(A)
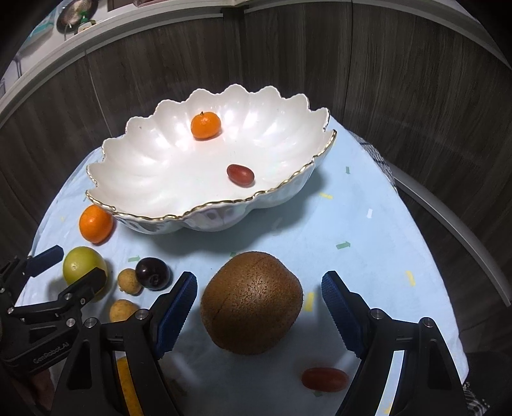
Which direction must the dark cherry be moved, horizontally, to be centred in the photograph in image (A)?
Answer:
Right
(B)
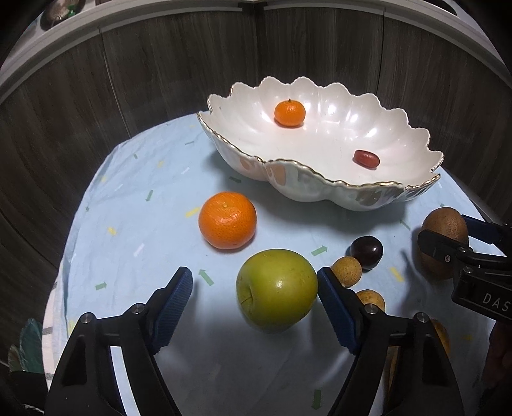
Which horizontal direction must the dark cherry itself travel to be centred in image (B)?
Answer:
Left
